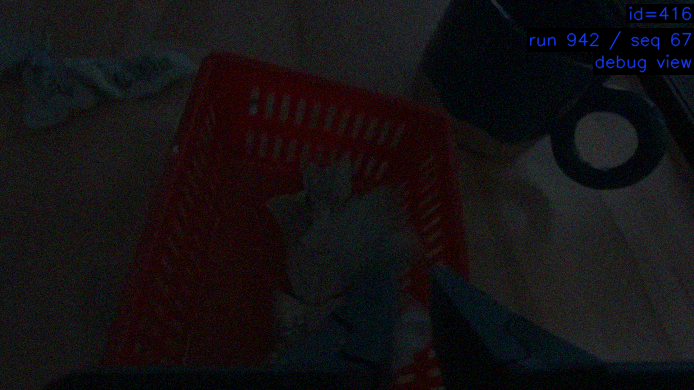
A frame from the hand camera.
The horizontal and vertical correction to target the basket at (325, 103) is 37 millimetres to the left and 40 millimetres up.
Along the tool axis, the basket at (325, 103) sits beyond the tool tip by 95 millimetres.
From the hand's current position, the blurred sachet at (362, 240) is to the left.
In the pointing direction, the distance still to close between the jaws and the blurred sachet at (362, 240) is 73 millimetres.
